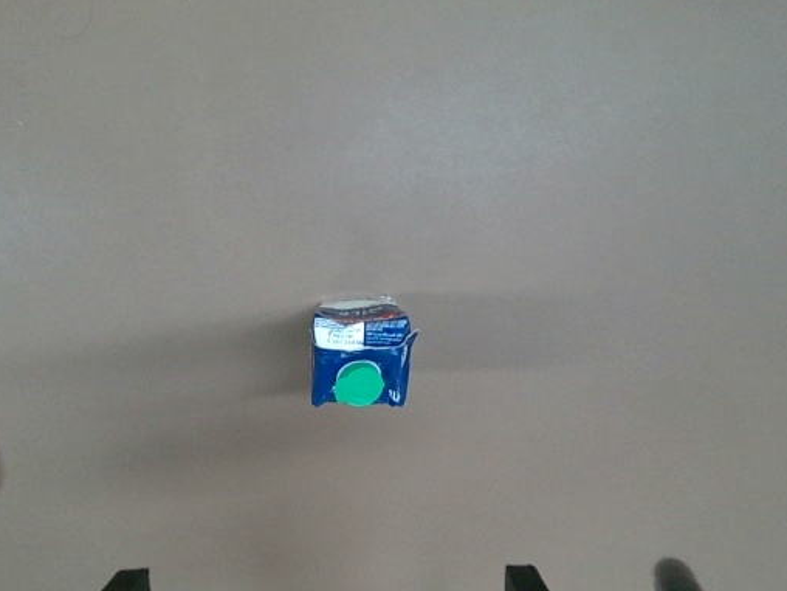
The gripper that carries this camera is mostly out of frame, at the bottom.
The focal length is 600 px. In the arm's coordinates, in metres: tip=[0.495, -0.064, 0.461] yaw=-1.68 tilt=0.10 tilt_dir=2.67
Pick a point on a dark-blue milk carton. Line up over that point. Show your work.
Dark-blue milk carton: at (361, 335)
Spot straight below the gripper: (361, 366)
Error right in the image ≈ 0.000 m
Error up in the image ≈ 0.021 m
Image right, in the arm's axes = (cos(yaw), sin(yaw)) = (cos(-1.68), sin(-1.68)) = (-0.109, -0.994)
Image up, in the arm's axes = (-sin(yaw), cos(yaw)) = (0.994, -0.109)
Move = error right × image right + error up × image up = 0.000 × (-0.109, -0.994) + 0.021 × (0.994, -0.109) = (0.021, -0.002) m
Goal = tip + move = (0.495, -0.064) + (0.021, -0.002) = (0.516, -0.066) m
Length of the move = √(0.021² + (-0.002)²) = 0.021 m
Lined up to begin with (within 0.02 m)? 0.021 ≥ 0.02, so no
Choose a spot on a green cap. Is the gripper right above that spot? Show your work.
Green cap: at (358, 387)
Spot straight below the gripper: (361, 366)
Error right in the image ≈ -0.002 m
Error up in the image ≈ -0.014 m
Image right, in the arm's axes = (cos(yaw), sin(yaw)) = (cos(-1.68), sin(-1.68)) = (-0.109, -0.994)
Image up, in the arm's axes = (-sin(yaw), cos(yaw)) = (0.994, -0.109)
Move = error right × image right + error up × image up = -0.002 × (-0.109, -0.994) + (-0.014) × (0.994, -0.109) = (-0.014, 0.004) m
Goal = tip + move = (0.495, -0.064) + (-0.014, 0.004) = (0.481, -0.060) m
Length of the move = √((-0.014)² + 0.004²) = 0.015 m
Lined up (within 0.02 m)? 0.015 < 0.02, so yes
